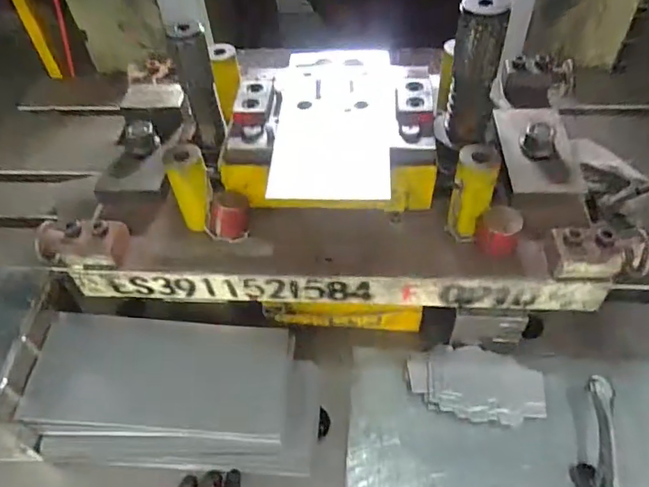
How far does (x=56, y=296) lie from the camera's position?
576mm

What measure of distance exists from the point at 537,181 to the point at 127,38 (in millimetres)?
808

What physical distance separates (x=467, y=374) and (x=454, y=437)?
0.067 metres

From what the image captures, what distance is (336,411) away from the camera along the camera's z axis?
589 mm

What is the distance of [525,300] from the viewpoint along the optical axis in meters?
0.555

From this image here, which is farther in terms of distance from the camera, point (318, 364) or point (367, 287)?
point (318, 364)

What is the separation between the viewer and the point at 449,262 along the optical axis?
552mm

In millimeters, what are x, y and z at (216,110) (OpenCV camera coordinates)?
(-127, -156, 612)

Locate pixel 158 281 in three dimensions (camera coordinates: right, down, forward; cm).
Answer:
(-18.5, 4.2, 58.0)

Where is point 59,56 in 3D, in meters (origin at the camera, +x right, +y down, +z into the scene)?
(-0.616, -0.435, 1.208)

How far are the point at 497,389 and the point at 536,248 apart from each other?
15.7cm

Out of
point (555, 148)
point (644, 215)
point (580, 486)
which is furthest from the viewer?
point (644, 215)

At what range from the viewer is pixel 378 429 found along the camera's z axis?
567 millimetres

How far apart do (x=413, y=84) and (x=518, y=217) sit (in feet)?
0.638

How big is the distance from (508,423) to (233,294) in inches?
12.77

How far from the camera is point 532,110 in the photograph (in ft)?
2.298

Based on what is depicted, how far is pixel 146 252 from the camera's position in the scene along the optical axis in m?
0.578

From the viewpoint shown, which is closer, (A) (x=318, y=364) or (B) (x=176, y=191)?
(B) (x=176, y=191)

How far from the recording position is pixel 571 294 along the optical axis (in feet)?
1.772

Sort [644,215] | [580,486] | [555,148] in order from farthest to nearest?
1. [644,215]
2. [555,148]
3. [580,486]

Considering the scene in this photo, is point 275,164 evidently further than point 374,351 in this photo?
No

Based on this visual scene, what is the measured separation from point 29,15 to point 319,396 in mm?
1071

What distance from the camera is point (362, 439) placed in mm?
561
